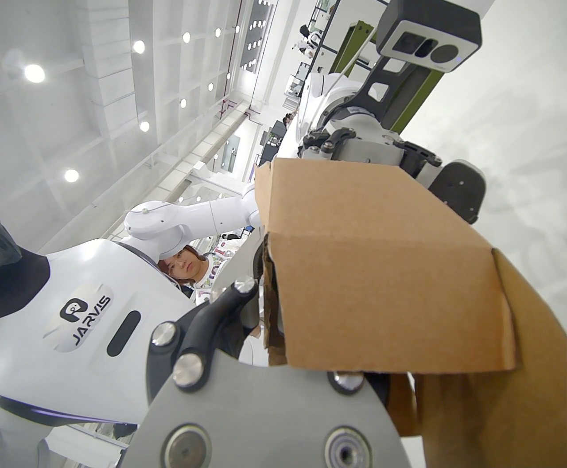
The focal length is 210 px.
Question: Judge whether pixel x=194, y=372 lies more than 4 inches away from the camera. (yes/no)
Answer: No.

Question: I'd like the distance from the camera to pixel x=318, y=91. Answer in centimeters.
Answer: ~27.0 centimeters.

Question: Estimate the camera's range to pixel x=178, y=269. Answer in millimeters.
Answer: ~922 millimeters.

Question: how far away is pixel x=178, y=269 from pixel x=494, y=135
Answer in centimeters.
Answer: ~103.8 centimeters.

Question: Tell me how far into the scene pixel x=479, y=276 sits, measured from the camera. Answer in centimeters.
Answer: ~6.5 centimeters.

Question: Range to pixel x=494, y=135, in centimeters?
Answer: ~25.8 centimeters.

